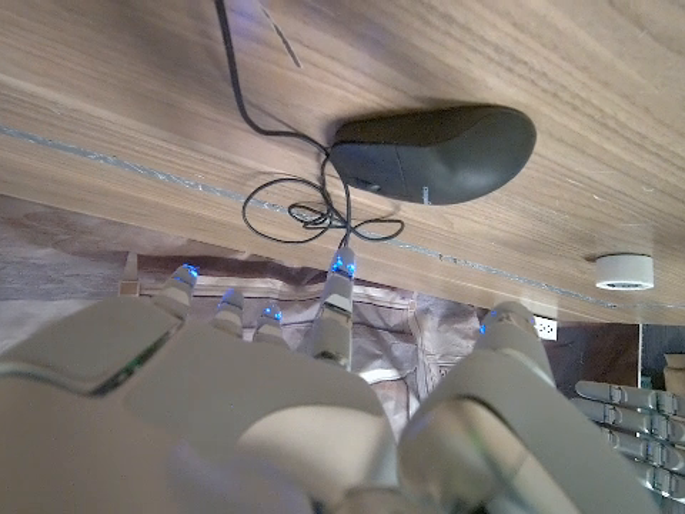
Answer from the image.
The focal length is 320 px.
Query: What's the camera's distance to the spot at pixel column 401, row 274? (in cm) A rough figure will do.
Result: 58
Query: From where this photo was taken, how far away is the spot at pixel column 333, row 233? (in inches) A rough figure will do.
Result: 16
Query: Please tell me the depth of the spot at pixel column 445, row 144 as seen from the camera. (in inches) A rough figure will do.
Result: 6
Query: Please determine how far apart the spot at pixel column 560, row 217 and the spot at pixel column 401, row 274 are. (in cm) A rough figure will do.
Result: 32
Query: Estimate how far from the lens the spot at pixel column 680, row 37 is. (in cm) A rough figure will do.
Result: 12
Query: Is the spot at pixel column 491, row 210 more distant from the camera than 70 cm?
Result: no
